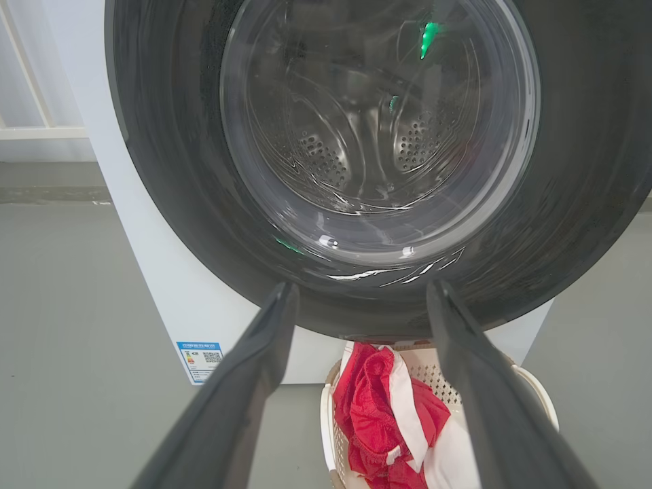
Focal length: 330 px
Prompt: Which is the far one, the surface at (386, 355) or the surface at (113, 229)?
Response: the surface at (113, 229)

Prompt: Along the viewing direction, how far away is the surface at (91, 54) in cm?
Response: about 32 centimetres

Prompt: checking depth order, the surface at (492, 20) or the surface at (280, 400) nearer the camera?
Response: the surface at (492, 20)

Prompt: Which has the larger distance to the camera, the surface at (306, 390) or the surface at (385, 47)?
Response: the surface at (306, 390)

